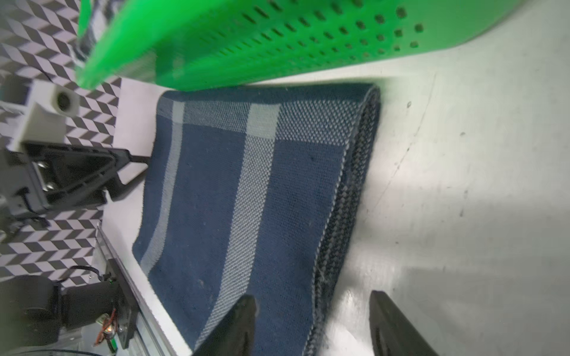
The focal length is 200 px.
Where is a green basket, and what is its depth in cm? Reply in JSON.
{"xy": [204, 56], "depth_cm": 12.0}
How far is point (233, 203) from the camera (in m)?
0.166
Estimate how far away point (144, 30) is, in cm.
8.1
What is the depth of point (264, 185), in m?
0.146
